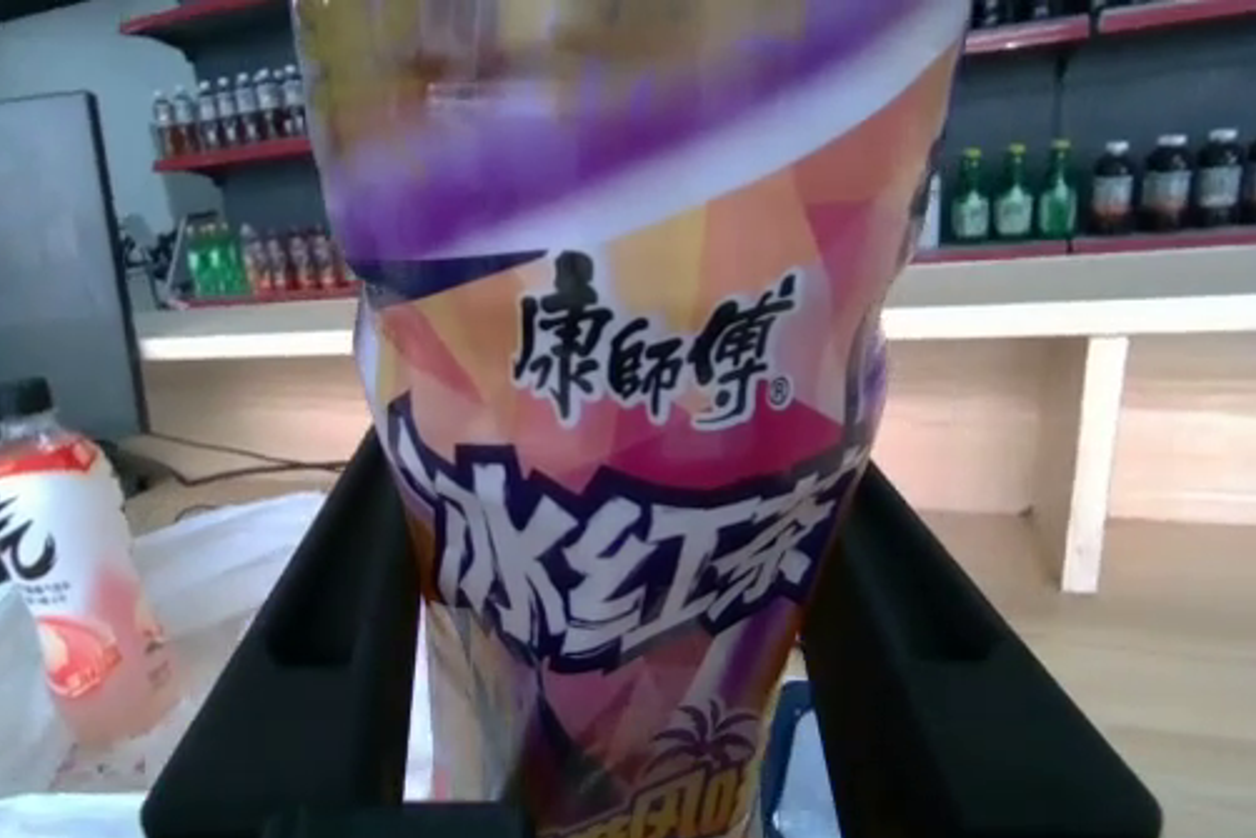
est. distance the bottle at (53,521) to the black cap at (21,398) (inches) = 2.4
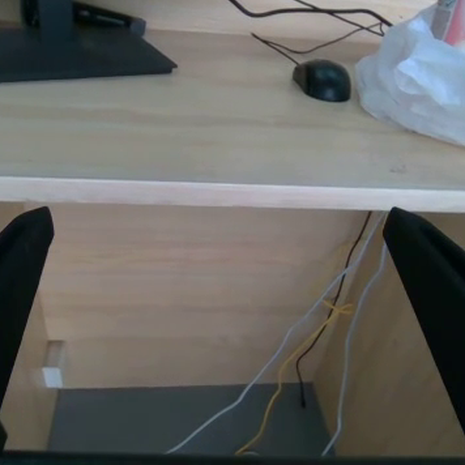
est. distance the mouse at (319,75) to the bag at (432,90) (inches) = 5.9
